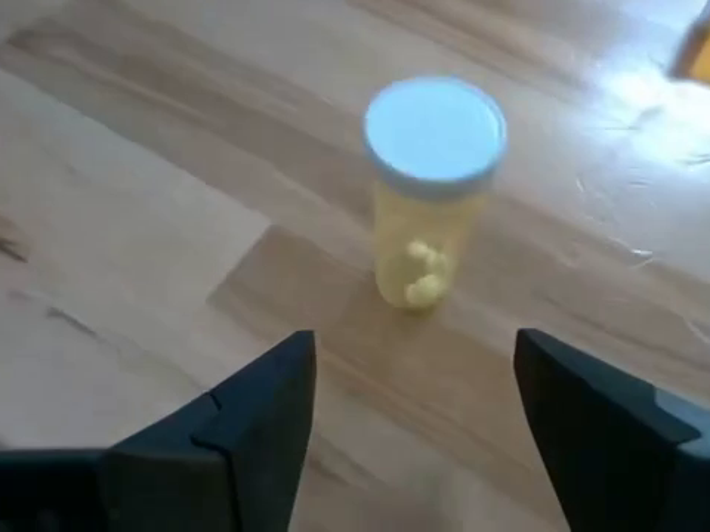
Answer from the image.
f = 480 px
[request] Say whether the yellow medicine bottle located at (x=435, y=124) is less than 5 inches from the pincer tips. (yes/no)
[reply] Yes
